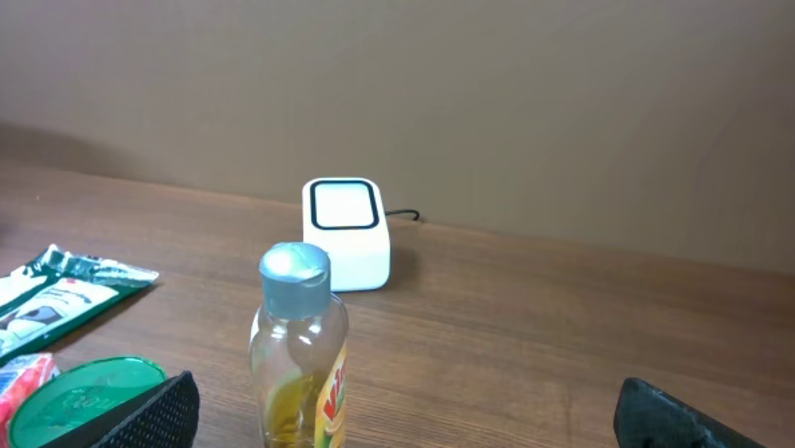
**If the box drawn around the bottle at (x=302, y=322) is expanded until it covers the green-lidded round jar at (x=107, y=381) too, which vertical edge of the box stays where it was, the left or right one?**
Right

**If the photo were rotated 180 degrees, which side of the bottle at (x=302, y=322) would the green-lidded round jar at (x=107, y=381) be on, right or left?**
Right

